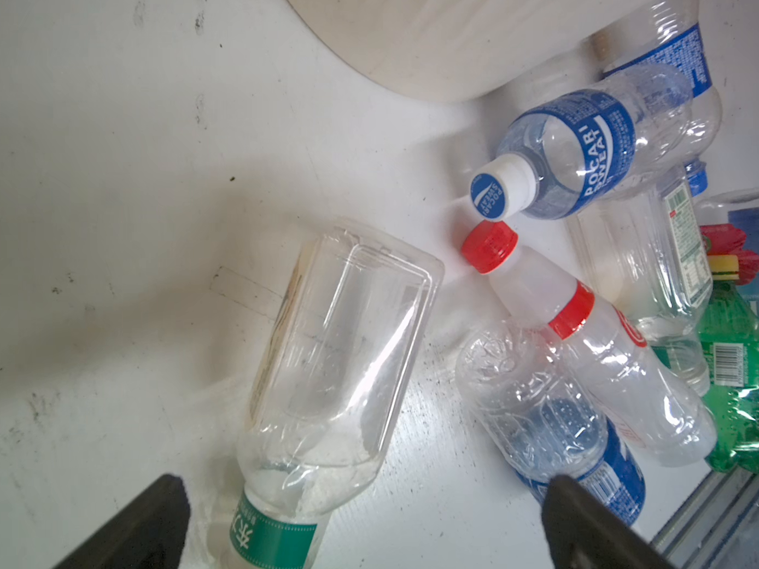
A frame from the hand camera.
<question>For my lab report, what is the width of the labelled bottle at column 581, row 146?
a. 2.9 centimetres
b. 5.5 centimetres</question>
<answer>b</answer>
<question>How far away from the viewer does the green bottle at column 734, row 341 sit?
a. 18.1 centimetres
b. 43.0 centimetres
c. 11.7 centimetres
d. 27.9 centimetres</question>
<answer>d</answer>
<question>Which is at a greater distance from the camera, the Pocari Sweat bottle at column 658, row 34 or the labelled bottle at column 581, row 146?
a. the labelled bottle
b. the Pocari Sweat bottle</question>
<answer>b</answer>
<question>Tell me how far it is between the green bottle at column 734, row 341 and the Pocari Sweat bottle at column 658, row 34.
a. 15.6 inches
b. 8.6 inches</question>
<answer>b</answer>
